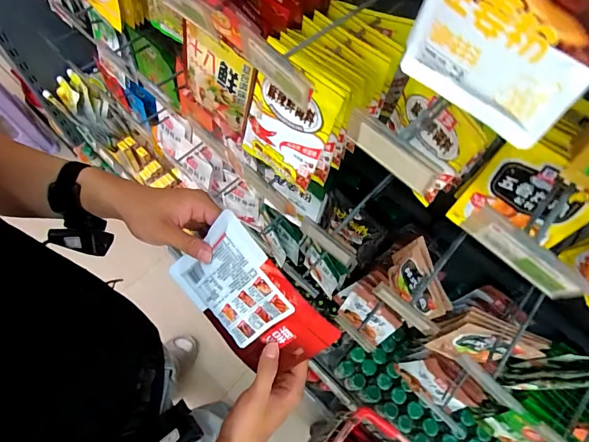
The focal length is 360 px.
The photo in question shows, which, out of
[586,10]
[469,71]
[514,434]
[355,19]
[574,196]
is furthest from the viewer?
[514,434]

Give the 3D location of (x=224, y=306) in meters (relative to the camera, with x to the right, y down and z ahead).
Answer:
(-0.078, 0.096, 0.404)

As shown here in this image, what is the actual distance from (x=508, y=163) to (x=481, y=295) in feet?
1.819

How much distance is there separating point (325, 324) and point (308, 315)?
0.019 metres

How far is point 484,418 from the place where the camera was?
0.872 meters

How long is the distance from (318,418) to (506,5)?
1313mm

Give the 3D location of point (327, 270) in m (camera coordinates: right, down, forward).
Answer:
(0.080, 0.123, 0.901)

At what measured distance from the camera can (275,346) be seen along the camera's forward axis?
15.47 inches

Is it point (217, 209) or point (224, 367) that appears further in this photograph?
point (224, 367)

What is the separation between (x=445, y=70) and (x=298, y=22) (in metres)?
0.292

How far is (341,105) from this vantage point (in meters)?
0.410

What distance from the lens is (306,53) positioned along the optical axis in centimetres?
42.8

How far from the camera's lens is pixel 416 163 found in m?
0.330

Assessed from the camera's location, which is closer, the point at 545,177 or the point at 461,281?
the point at 545,177

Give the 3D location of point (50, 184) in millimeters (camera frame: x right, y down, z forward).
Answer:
(-278, -41, 409)

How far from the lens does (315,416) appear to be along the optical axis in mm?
1271

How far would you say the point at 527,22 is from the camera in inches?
9.25

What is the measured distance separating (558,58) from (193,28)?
1.541ft

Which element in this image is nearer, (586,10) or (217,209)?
(586,10)

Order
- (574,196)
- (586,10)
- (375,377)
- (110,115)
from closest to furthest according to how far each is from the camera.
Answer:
(586,10)
(574,196)
(375,377)
(110,115)

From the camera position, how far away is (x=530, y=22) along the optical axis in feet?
0.765

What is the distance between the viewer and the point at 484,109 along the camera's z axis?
28.9cm

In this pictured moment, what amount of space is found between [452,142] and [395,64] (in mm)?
120
